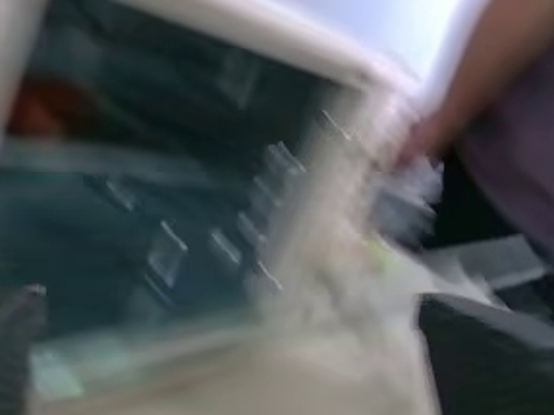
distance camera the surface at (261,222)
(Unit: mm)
466 millimetres
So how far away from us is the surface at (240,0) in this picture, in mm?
299 millimetres
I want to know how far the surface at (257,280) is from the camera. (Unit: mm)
464 millimetres
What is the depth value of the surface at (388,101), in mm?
465 millimetres
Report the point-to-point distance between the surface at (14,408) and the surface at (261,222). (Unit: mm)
383 millimetres
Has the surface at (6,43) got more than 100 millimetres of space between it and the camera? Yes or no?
Yes
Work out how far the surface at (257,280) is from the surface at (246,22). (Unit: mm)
192 millimetres
